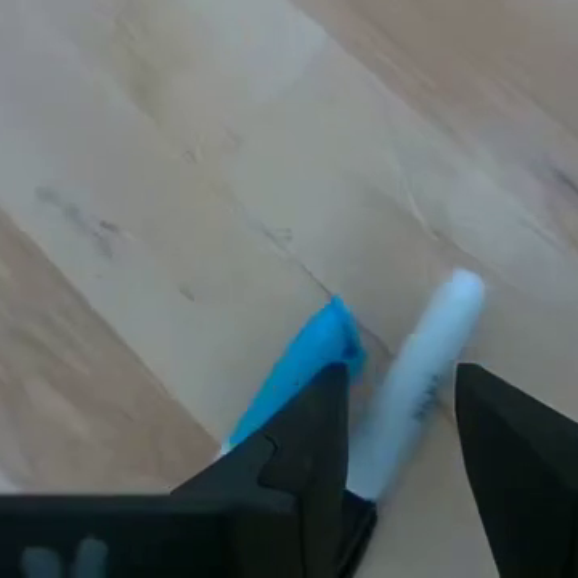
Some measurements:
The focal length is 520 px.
What's the lateral misalignment of the white marker at 390,426 relative to the jaws in inches?
left 0.1in

From the hand camera, give the white marker at 390,426's vertical offset from the gripper centerline. Report lengths in inches.
down 0.3in

